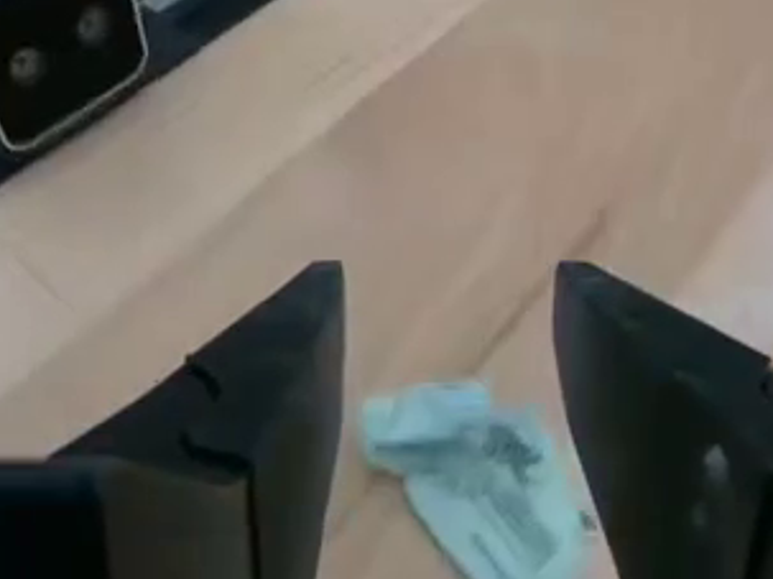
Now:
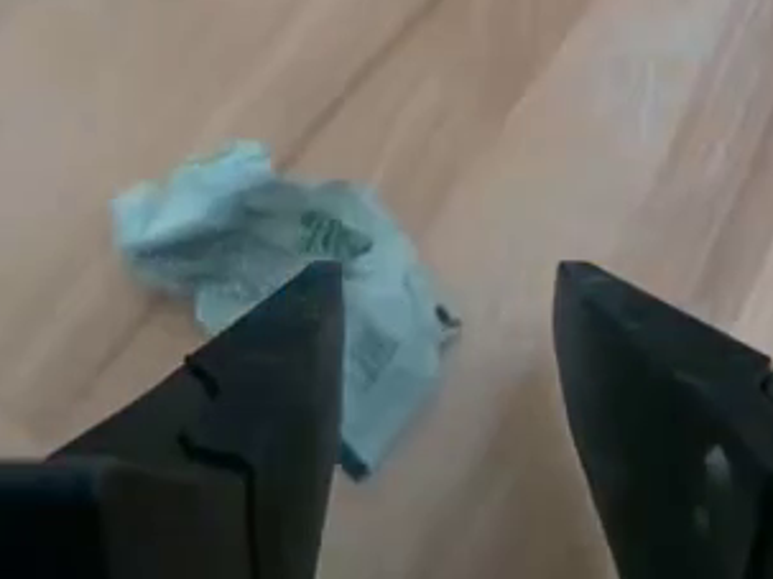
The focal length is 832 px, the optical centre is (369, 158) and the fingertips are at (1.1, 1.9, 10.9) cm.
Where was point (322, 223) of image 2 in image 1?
[503, 434]
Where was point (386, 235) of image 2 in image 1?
[550, 451]
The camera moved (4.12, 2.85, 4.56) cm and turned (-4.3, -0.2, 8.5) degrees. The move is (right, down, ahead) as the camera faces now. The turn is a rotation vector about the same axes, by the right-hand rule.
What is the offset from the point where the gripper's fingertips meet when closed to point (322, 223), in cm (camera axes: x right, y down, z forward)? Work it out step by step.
In image 1: (503, 434)
Lens distortion: small
Corrected for the turn = (503, 434) rotated by (4.3, 0.2, -8.5) degrees = (537, 344)
Shift in x = 537 - 322 = 215 px
Pixels from centre = 537 - 369 = 168 px
Depth = (focal length * move right - pixels from centre * move ahead) / shift = (832 * 4.12 - 168 * 4.56) / 215 = (3427.84 - 766.08) / 215 = 2661.76 / 215 = 12.4 cm
Right of the camera = (x - centre x) * depth / focal length = (322 - 369) * 12.4 / 832 = -0.7 cm
Down from the camera = (y - centre y) * depth / focal length = (223 - 158) * 12.4 / 832 = 1.0 cm
From the fingertips = (right, down, depth) - fingertips = (-0.7, 1.0, 12.4) - (1.1, 1.9, 10.9) = (-1.8, -0.9, 1.5) cm
Between the fingers? no
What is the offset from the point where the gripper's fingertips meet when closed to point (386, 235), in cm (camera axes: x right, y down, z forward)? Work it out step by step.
In image 1: (550, 451)
Lens distortion: small
Corrected for the turn = (550, 451) rotated by (4.3, 0.2, -8.5) degrees = (585, 354)
Shift in x = 585 - 386 = 199 px
Pixels from centre = 585 - 369 = 216 px
Depth = (focal length * move right - pixels from centre * move ahead) / shift = (832 * 4.12 - 216 * 4.56) / 199 = (3427.84 - 984.96) / 199 = 2442.88 / 199 = 12.3 cm
Right of the camera = (x - centre x) * depth / focal length = (386 - 369) * 12.3 / 832 = 0.3 cm
Down from the camera = (y - centre y) * depth / focal length = (235 - 158) * 12.3 / 832 = 1.1 cm
From the fingertips = (right, down, depth) - fingertips = (0.3, 1.1, 12.3) - (1.1, 1.9, 10.9) = (-0.8, -0.8, 1.4) cm
Between the fingers? no
